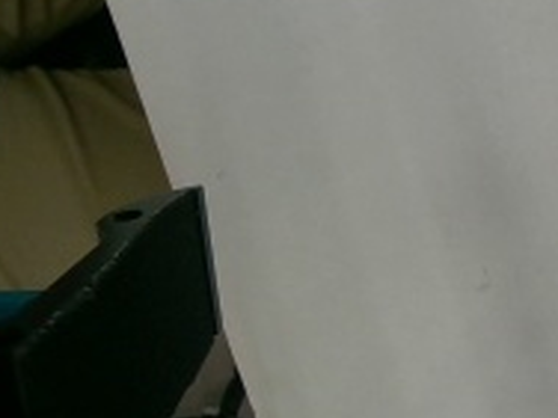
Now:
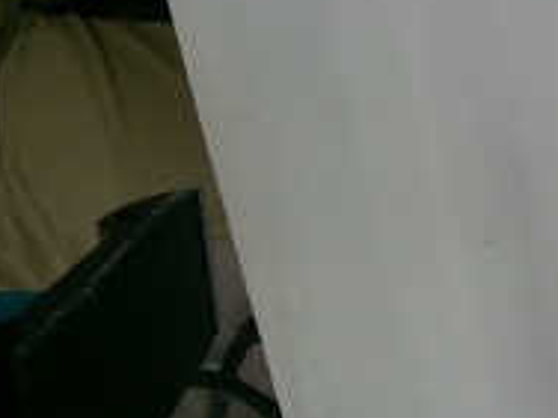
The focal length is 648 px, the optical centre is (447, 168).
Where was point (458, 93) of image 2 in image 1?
[442, 131]
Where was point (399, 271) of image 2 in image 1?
[393, 324]
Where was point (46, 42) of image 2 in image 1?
[7, 99]
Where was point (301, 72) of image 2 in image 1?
[274, 121]
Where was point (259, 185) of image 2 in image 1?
[238, 243]
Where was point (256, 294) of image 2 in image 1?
[243, 360]
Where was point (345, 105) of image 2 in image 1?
[323, 152]
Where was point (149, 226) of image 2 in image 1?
on the gripper
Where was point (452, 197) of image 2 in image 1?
[443, 241]
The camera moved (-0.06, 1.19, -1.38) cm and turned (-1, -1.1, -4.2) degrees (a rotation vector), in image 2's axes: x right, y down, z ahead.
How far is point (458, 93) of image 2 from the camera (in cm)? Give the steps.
Same point in image 1: (442, 131)
Lens distortion: small
Corrected for the turn = (442, 131) rotated by (1, 1.1, 4.2) degrees = (458, 120)
Disparity in y = 120 - 93 = 27 px
Pixels from centre = 120 - 168 = -48 px
Depth = (focal length × move down - pixels from centre × move ahead) / disparity = (648 × 1.19 - (-48) × (-1.38)) / 27 = (771.12 - 66.24) / 27 = 704.88 / 27 = 26.1 cm
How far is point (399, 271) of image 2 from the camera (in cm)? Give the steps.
Same point in image 1: (393, 324)
Lens distortion: small
Corrected for the turn = (393, 324) rotated by (1, 1.1, 4.2) degrees = (395, 308)
Disparity in y = 308 - 271 = 37 px
Pixels from centre = 308 - 168 = 140 px
Depth = (focal length × move down - pixels from centre × move ahead) / disparity = (648 × 1.19 - 140 × (-1.38)) / 37 = (771.12 - (-193.2)) / 37 = 964.32 / 37 = 26.1 cm
